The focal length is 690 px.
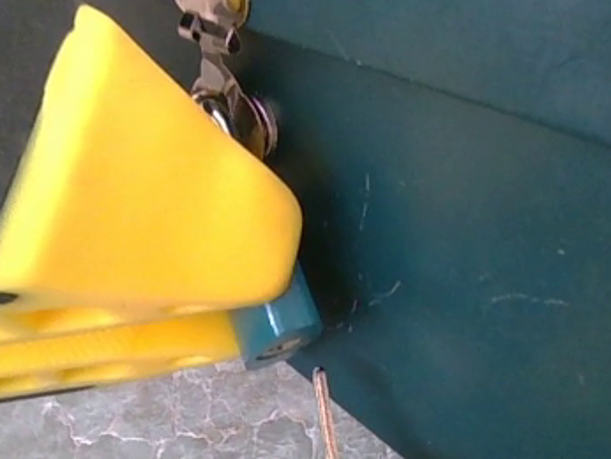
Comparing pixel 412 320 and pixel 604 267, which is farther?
pixel 412 320

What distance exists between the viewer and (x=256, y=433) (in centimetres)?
21.8

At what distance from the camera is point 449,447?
10.1 cm

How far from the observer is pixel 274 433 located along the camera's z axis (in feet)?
0.704

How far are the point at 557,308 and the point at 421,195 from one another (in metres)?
0.022

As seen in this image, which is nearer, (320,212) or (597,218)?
(597,218)

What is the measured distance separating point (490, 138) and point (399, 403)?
0.050 meters

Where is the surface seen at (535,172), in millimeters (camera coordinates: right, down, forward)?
(24, -6, 71)

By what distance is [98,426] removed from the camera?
25.2 centimetres

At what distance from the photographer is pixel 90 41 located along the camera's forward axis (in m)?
0.082

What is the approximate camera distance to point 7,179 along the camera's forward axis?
0.076 metres

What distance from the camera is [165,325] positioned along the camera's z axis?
10.2 centimetres

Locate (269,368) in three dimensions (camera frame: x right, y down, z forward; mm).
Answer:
(-12, 46, 229)

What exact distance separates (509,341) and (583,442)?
0.57 inches

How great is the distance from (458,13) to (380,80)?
0.63 inches

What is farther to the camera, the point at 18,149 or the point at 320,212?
the point at 320,212

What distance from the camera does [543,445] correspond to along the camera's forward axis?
84 mm

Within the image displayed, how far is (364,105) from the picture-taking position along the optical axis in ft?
0.291

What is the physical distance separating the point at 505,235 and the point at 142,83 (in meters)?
0.046

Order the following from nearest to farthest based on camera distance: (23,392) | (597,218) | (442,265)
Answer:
(597,218) → (442,265) → (23,392)

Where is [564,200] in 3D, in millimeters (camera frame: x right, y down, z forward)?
(27, -3, 70)

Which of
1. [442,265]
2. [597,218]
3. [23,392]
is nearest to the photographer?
[597,218]
